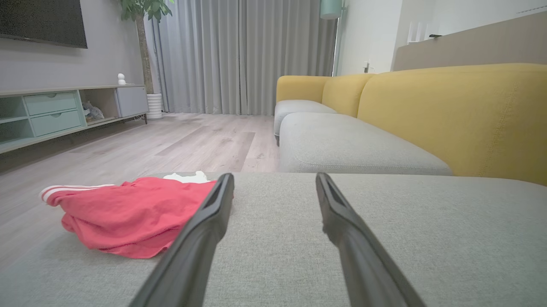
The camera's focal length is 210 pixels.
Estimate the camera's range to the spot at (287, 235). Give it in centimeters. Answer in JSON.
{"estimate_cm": 28.0}

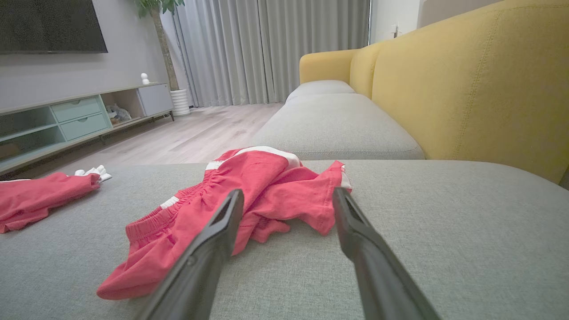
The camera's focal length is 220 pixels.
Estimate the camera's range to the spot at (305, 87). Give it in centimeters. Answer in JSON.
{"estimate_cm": 211.7}

